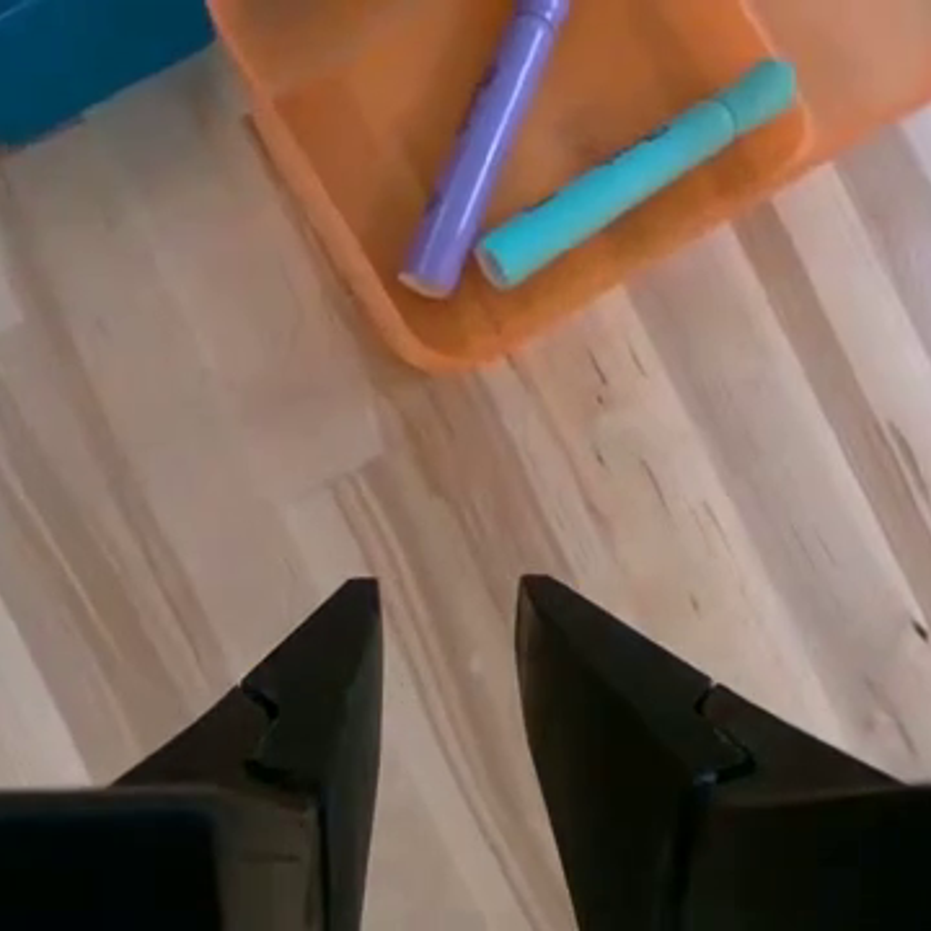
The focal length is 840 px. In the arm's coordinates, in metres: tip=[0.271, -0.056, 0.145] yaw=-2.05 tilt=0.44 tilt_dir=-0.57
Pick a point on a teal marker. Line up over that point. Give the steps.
Teal marker: at (634, 177)
Where the gripper would land: (386, 561)
Error right in the picture ~ 0.078 m
Error up in the picture ~ 0.122 m
Picture right, in the arm's axes = (cos(yaw), sin(yaw)) = (cos(-2.05), sin(-2.05)) = (-0.461, -0.887)
Picture up, in the arm's axes = (-sin(yaw), cos(yaw)) = (0.887, -0.461)
Move = error right * picture right + error up * picture up = 0.078 * (-0.461, -0.887) + 0.122 * (0.887, -0.461) = (0.072, -0.125) m
Goal = tip + move = (0.271, -0.056) + (0.072, -0.125) = (0.343, -0.181) m
Distance to move = sqrt(0.072**2 + (-0.125)**2) = 0.144 m
Already lined up (within 0.02 m)? 0.144 >= 0.02, so no
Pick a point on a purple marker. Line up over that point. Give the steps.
Purple marker: at (477, 148)
Where the gripper would land: (386, 561)
Error right in the picture ~ 0.028 m
Error up in the picture ~ 0.129 m
Picture right, in the arm's axes = (cos(yaw), sin(yaw)) = (cos(-2.05), sin(-2.05)) = (-0.461, -0.887)
Picture up, in the arm's axes = (-sin(yaw), cos(yaw)) = (0.887, -0.461)
Move = error right * picture right + error up * picture up = 0.028 * (-0.461, -0.887) + 0.129 * (0.887, -0.461) = (0.102, -0.084) m
Goal = tip + move = (0.271, -0.056) + (0.102, -0.084) = (0.373, -0.140) m
Distance to move = sqrt(0.102**2 + (-0.084)**2) = 0.132 m
Already lined up (within 0.02 m)? 0.132 >= 0.02, so no
